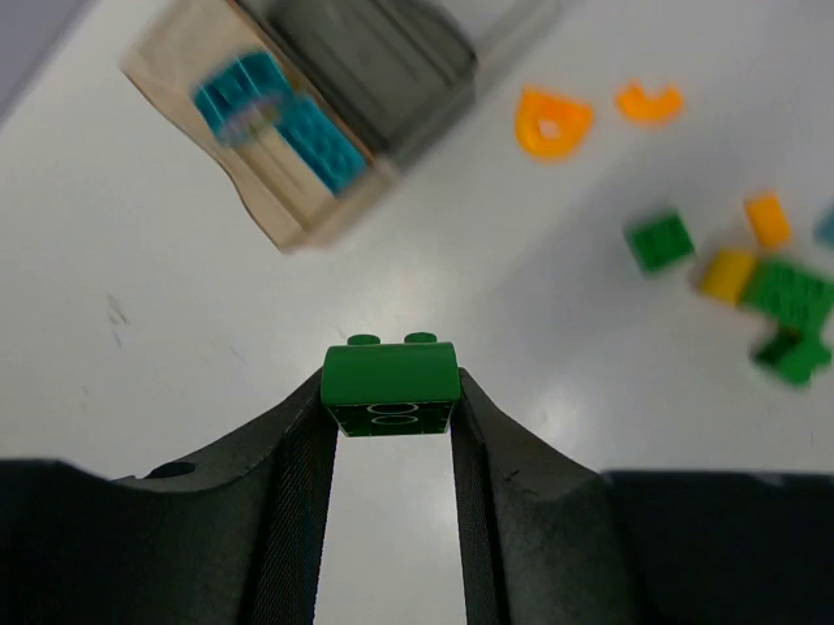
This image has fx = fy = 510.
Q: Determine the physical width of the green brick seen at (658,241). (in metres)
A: Looks like 0.034 m.
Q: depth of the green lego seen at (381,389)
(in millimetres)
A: I'd say 120 mm.
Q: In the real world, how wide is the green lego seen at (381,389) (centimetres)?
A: I'd say 3.3 cm.
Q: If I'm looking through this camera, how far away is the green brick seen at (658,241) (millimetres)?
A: Somewhere near 320 mm.
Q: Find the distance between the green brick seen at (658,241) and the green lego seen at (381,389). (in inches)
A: Best guess: 10.4 in.
